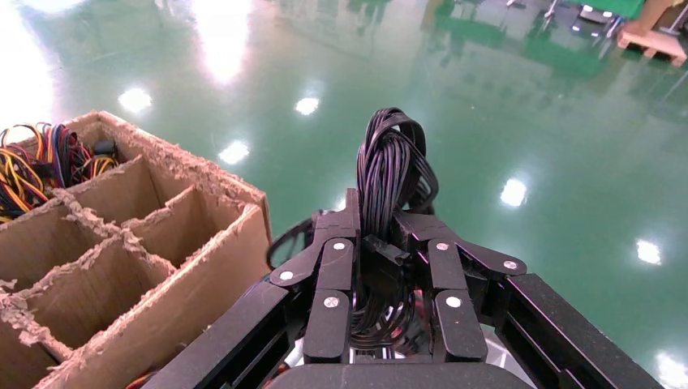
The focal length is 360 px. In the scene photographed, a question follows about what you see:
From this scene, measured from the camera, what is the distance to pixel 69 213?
0.347 metres

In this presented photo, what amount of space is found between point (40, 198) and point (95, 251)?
90mm

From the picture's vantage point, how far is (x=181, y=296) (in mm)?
282

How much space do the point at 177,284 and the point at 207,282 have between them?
3.3 centimetres

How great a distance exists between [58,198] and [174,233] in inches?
4.28

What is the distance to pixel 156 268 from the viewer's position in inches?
12.27

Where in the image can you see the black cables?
[392, 163]

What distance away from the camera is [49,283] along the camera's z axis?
0.923 feet

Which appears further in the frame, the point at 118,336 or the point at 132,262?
the point at 132,262

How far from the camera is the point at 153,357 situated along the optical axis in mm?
278

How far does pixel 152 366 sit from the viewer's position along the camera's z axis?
11.03 inches

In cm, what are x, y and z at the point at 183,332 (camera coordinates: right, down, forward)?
(-13.8, 11.4, 29.8)

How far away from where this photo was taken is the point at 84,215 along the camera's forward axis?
32.9cm

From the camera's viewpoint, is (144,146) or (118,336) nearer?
(118,336)

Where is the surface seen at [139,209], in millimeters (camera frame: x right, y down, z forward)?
(-243, 13, 412)

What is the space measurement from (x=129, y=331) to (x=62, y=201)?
0.175 meters

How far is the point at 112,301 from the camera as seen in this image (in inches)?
13.14
